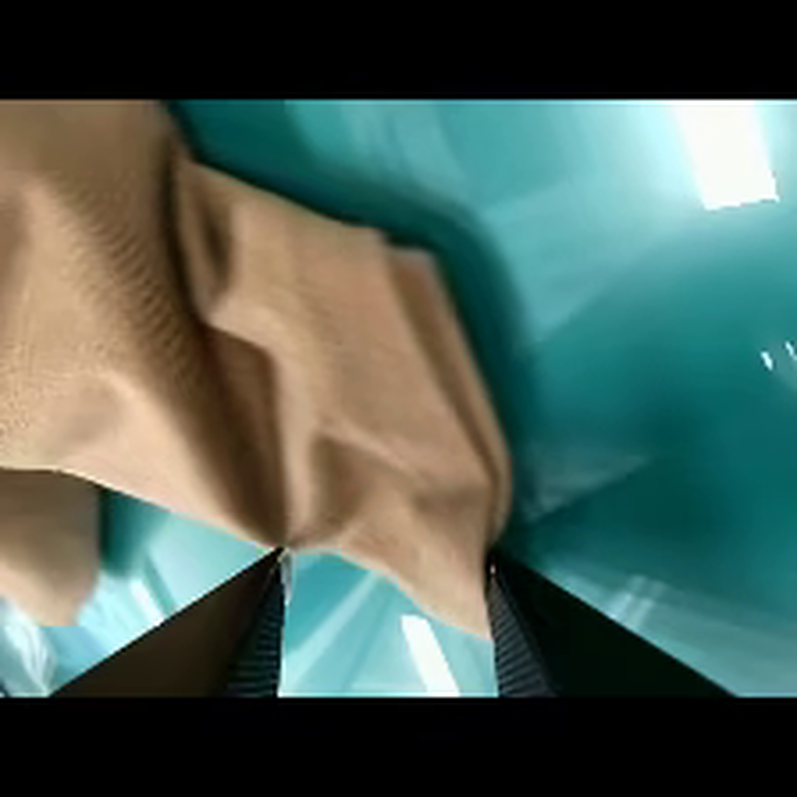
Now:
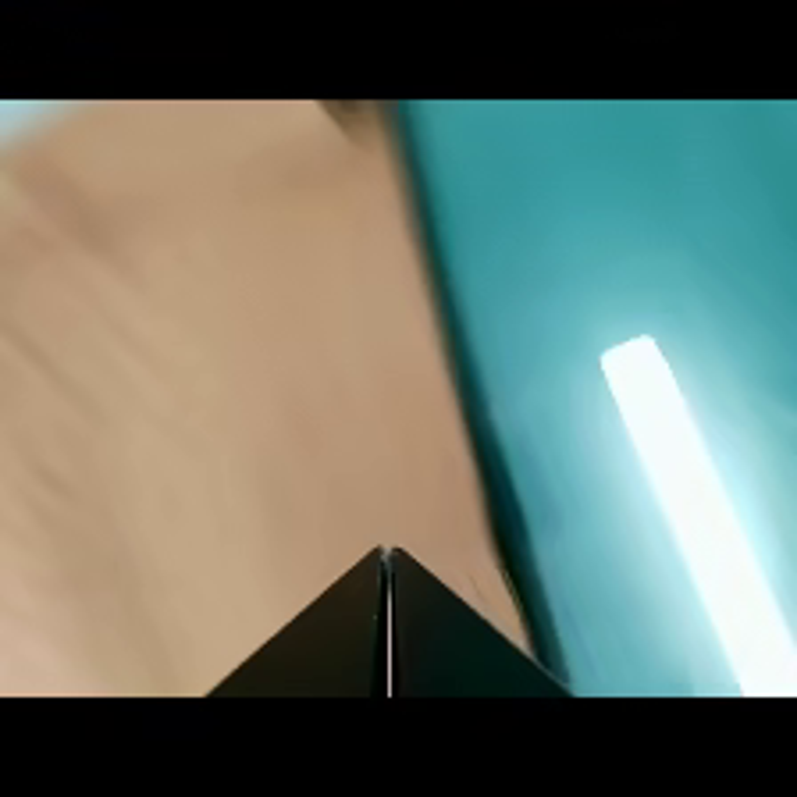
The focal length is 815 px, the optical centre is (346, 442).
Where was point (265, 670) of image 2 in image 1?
on the gripper
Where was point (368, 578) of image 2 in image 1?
on the gripper
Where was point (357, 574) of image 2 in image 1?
on the gripper
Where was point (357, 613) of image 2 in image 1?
on the gripper
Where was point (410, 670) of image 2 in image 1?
on the gripper
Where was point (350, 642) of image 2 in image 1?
on the gripper
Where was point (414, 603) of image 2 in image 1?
on the gripper
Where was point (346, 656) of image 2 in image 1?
on the gripper
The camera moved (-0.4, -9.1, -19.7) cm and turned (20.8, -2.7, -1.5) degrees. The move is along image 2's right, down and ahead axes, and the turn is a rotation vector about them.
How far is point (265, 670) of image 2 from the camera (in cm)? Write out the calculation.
In image 1: it moves with the camera, so can't triangulate
Estimated depth ≈ 11.1 cm
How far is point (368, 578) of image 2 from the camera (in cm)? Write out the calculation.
In image 1: it moves with the camera, so can't triangulate
Estimated depth ≈ 14.8 cm
